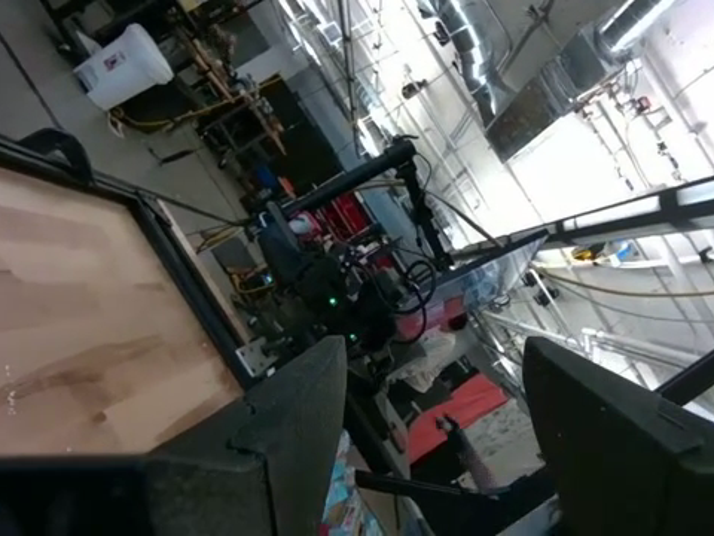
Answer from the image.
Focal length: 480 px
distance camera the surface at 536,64 3.54 meters
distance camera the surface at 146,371 0.53 meters
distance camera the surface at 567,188 3.75 meters
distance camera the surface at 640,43 2.63 meters
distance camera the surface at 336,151 5.51 meters
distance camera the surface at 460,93 4.94 meters
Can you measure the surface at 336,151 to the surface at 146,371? 5.18 meters
